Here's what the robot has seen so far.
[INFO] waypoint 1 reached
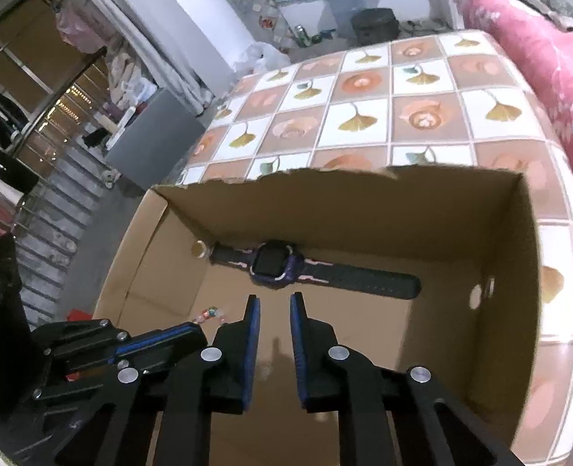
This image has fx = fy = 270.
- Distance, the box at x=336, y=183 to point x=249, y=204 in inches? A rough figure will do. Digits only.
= 3
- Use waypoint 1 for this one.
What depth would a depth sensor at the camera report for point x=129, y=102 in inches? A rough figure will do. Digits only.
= 53
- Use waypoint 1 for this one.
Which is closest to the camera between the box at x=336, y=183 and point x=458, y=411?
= point x=458, y=411
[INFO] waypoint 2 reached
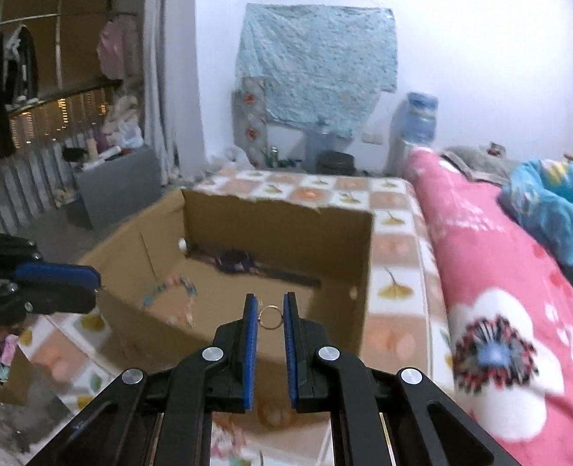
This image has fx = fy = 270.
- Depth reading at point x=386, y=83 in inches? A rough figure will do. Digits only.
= 69
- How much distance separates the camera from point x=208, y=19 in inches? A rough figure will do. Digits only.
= 56
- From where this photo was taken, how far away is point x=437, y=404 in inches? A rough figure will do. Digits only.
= 2
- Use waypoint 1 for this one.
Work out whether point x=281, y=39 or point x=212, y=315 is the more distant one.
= point x=281, y=39
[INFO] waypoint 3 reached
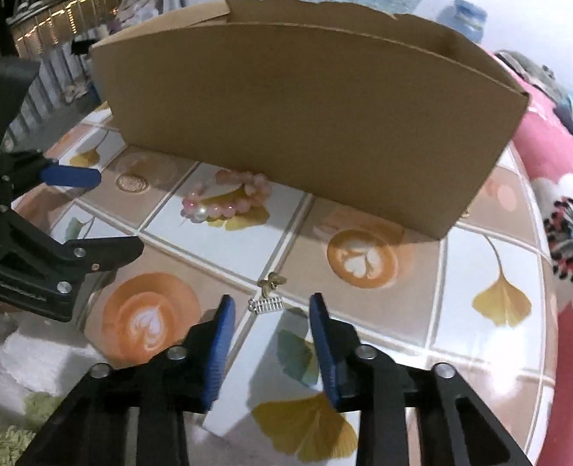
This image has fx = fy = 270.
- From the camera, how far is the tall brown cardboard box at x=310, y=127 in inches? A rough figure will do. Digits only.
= 5
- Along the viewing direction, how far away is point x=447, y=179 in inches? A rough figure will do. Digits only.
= 5
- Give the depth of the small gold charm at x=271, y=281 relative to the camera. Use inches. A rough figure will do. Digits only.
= 6
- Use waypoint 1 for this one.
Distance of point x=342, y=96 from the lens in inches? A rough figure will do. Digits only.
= 14
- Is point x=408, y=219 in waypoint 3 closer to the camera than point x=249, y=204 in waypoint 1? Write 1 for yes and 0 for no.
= 1
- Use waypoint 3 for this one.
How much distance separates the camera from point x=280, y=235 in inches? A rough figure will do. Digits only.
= 6
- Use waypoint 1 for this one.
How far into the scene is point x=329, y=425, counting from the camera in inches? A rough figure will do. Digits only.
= 7
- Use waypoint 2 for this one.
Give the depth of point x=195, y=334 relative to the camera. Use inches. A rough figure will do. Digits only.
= 7
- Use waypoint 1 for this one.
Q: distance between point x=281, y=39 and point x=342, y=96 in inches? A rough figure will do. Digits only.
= 66
